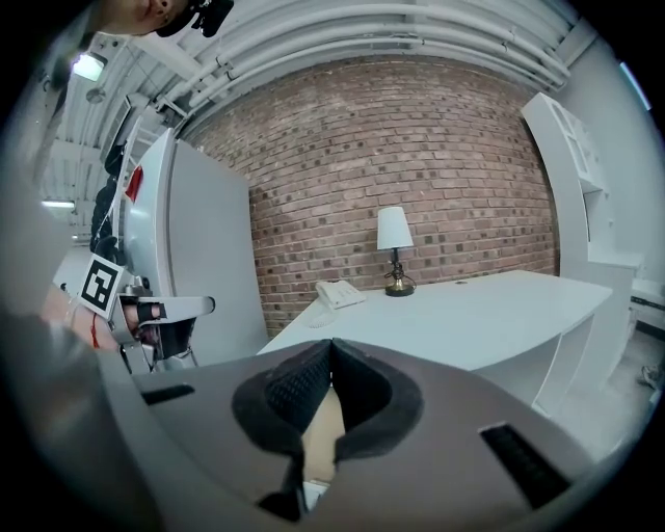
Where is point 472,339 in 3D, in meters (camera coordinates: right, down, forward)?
(0.308, 0.169, 0.261)

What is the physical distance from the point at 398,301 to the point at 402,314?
0.118 metres

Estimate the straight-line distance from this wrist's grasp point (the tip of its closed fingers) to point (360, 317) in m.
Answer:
0.426

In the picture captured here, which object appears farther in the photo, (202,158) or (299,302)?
(299,302)

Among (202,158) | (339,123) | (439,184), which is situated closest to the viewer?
(202,158)

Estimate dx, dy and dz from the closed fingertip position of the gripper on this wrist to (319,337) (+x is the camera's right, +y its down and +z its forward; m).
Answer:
(-0.031, 0.149, 0.298)

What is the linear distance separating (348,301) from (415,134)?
979mm

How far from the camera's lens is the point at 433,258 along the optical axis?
73.8 cm

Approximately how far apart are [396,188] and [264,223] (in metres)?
0.783

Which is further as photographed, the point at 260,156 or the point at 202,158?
the point at 260,156

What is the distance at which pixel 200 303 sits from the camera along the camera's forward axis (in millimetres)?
179

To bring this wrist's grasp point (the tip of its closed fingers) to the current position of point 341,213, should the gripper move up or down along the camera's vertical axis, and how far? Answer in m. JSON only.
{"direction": "up", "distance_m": 0.317}

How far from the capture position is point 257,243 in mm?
926

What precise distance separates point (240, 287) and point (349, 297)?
1.796 feet

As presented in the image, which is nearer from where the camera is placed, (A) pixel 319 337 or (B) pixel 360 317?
(A) pixel 319 337

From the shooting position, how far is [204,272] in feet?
1.705

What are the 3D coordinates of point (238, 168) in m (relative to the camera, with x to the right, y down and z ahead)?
(-0.670, -0.666, 0.912)

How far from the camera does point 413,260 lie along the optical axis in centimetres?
76.1

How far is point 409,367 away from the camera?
0.214ft

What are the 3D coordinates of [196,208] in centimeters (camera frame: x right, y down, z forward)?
(-54.6, -21.9, 49.2)

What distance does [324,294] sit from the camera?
2.157 feet

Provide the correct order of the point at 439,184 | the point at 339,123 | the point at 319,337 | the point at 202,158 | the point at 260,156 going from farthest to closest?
1. the point at 260,156
2. the point at 339,123
3. the point at 439,184
4. the point at 202,158
5. the point at 319,337

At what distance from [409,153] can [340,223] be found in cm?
56.1

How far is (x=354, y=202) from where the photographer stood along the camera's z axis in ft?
2.602

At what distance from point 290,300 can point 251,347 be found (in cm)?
34.2

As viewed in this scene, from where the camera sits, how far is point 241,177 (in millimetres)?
774

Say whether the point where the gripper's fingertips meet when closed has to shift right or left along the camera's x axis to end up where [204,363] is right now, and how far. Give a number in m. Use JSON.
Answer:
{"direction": "left", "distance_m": 0.480}
